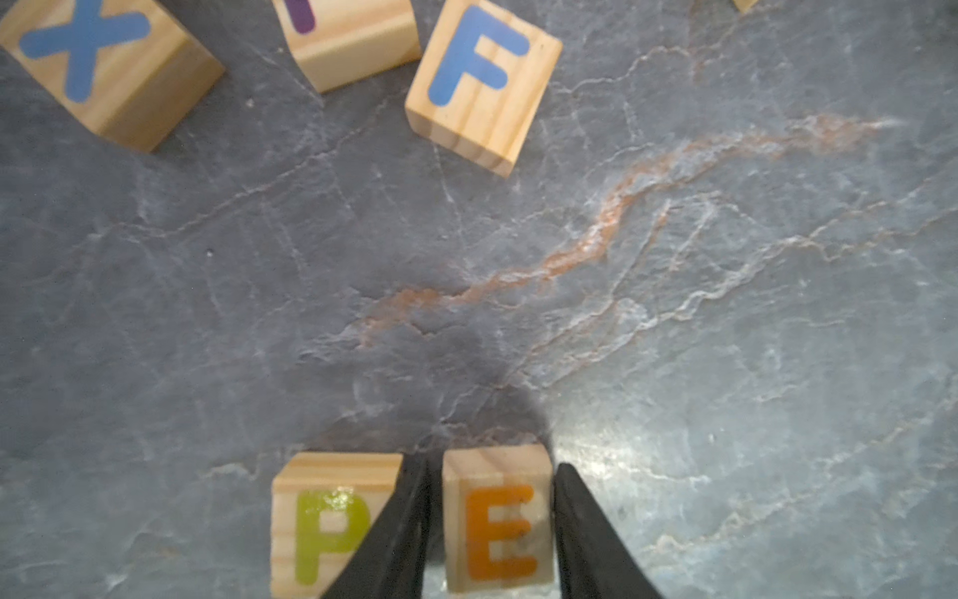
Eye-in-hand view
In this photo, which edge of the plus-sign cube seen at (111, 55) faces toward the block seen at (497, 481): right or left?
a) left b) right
b)
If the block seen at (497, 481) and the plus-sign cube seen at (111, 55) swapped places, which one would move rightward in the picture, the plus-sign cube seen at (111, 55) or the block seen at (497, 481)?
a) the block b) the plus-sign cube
b)
